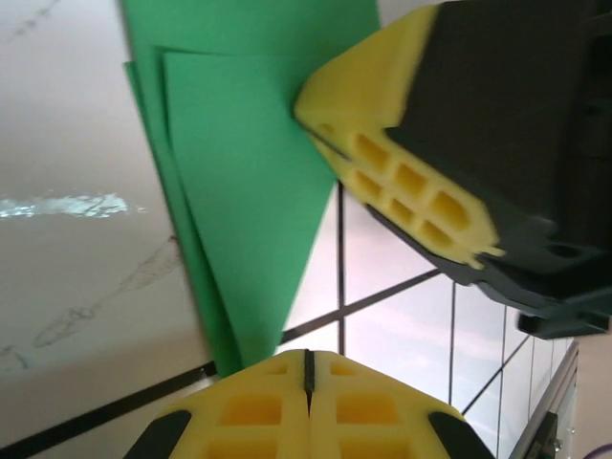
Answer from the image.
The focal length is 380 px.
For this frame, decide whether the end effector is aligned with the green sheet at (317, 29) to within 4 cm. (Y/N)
N.
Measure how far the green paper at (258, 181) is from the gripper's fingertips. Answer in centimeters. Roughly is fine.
5 cm.
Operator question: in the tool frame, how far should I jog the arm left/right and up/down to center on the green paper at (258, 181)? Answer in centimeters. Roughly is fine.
1 cm to the left, 4 cm up.
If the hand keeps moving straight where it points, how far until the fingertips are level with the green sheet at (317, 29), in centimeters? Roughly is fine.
6 cm.
